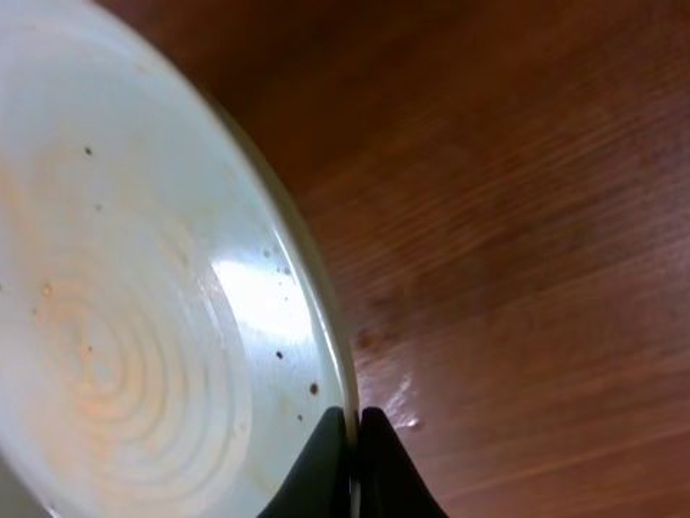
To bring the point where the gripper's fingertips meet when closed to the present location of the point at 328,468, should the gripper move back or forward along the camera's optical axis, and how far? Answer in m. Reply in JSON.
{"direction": "back", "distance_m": 0.027}

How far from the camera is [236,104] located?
0.630 ft

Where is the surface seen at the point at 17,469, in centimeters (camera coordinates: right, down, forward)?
(-10.1, 6.5, 14.5)

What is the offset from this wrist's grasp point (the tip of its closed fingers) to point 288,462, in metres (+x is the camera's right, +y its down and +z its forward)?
(-0.014, 0.011, 0.010)

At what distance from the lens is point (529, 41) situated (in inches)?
6.38

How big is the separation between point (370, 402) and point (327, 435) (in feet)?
0.538

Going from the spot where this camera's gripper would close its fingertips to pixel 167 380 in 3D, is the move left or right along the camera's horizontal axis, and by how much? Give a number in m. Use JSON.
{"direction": "left", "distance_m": 0.045}

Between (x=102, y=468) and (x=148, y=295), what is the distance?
0.183ft

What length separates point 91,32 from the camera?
3.99 inches

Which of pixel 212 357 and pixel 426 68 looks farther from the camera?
pixel 426 68

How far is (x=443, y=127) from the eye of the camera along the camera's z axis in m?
0.179

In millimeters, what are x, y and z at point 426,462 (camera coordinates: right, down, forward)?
(43, 107, 243)

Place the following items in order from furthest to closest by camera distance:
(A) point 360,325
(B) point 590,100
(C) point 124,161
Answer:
1. (A) point 360,325
2. (B) point 590,100
3. (C) point 124,161

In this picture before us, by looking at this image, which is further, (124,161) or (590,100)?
(590,100)

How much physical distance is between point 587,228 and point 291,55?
135 mm

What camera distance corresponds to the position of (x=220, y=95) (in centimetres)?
19.2

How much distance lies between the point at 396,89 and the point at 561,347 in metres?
0.131

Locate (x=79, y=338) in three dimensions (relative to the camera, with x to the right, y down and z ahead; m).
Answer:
(-0.071, 0.021, 0.125)

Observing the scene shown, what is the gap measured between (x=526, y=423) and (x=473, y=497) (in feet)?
0.185

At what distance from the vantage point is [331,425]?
8.2 cm

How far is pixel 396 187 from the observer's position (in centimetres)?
19.2

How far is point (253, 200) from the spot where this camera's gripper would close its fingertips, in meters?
0.051

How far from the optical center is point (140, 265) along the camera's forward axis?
0.111m

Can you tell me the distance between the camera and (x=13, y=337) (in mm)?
136

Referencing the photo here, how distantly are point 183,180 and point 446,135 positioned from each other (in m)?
0.112

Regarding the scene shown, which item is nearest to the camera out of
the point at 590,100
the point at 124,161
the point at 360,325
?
the point at 124,161

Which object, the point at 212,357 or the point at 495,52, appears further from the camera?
the point at 495,52
